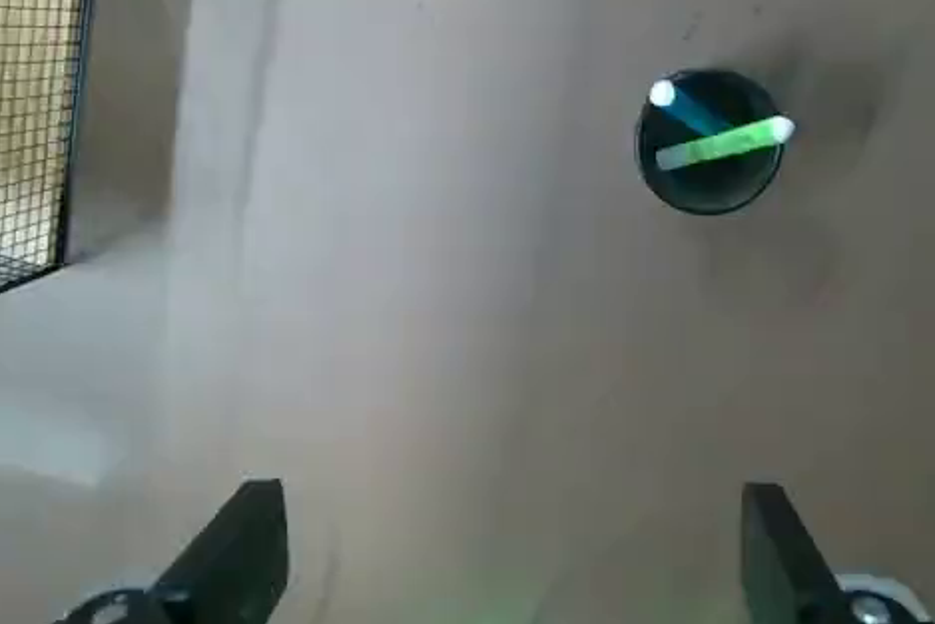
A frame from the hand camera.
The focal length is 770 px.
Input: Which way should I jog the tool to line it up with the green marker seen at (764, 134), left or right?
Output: right
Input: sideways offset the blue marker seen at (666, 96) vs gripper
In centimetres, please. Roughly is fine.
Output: 7 centimetres right
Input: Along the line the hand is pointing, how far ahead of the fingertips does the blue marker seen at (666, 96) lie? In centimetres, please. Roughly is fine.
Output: 31 centimetres
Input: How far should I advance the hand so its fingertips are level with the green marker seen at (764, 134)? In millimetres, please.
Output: 309 millimetres
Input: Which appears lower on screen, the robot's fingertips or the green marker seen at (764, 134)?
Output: the robot's fingertips
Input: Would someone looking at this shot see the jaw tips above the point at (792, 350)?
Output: no
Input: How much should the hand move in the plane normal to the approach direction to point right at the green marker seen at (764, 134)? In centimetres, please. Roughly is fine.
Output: 13 centimetres right; 7 centimetres up
